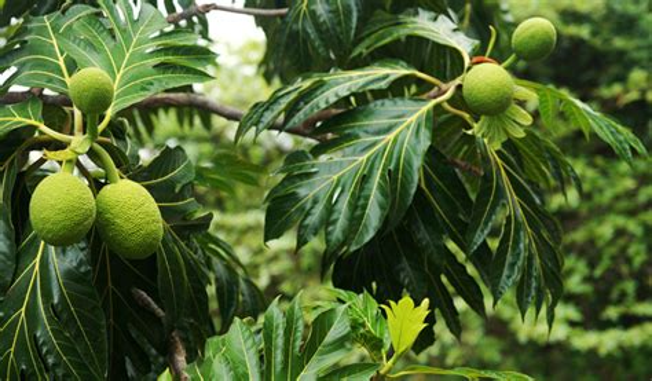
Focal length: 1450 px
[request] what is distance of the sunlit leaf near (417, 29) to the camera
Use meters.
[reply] 3.028 meters
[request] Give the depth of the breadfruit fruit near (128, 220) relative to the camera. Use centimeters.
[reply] 217.4 centimeters
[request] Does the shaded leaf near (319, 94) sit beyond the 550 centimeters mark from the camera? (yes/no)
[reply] no
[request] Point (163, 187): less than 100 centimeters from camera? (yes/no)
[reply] no
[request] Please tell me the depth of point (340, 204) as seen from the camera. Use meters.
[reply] 2.770 meters
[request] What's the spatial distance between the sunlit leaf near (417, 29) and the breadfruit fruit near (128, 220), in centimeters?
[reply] 105.3 centimeters
